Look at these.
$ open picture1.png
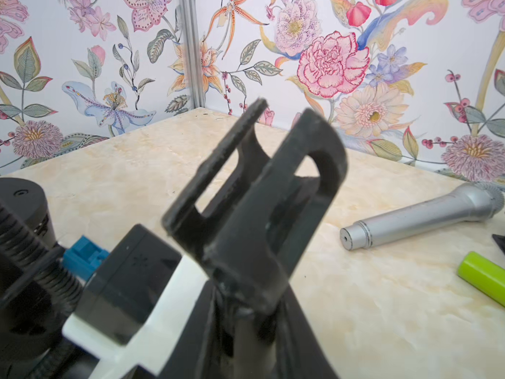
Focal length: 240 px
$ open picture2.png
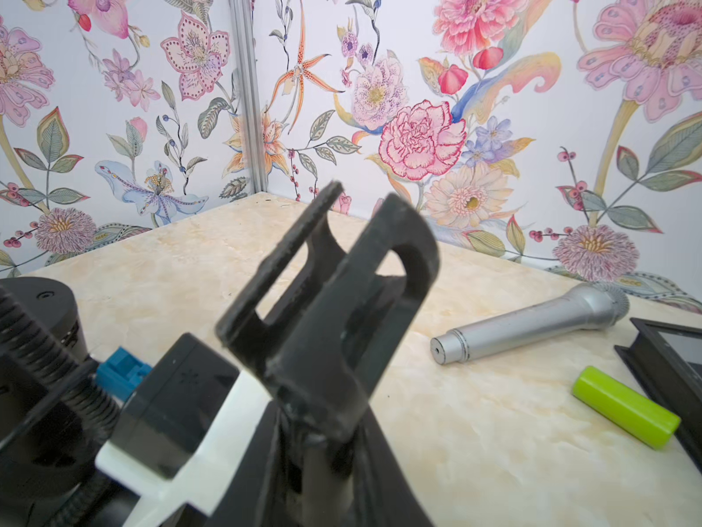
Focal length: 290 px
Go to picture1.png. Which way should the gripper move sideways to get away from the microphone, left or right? left
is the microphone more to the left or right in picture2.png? right
